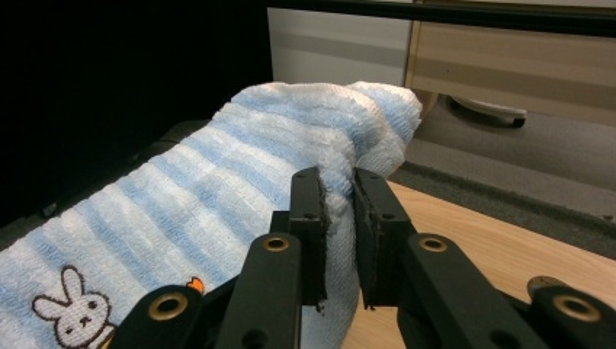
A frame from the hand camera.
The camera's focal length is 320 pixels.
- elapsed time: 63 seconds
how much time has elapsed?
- 63 seconds
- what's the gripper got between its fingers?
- it's holding a blue and white striped towel.
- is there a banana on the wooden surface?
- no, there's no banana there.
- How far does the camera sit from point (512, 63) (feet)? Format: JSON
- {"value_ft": 3.7}
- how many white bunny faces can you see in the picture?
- there's one bunny face.
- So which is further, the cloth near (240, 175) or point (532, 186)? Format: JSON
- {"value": "point (532, 186)"}
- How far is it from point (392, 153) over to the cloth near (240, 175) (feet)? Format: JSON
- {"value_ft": 0.2}
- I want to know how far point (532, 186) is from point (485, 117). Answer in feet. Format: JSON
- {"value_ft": 1.8}
